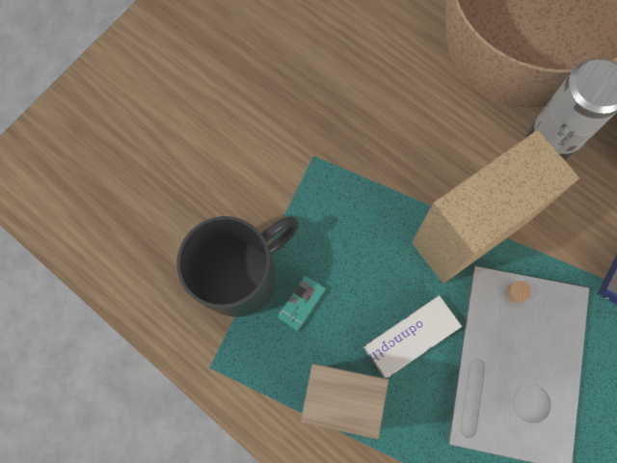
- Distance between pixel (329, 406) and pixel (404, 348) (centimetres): 13.1
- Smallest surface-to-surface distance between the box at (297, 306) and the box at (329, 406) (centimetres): 4.0
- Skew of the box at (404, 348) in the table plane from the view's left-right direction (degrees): 33
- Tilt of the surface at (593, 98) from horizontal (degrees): 1
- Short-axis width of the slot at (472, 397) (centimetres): 1.6
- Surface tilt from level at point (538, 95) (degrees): 81
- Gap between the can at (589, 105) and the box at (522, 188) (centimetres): 5.2
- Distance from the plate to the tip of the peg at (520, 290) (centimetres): 1.4
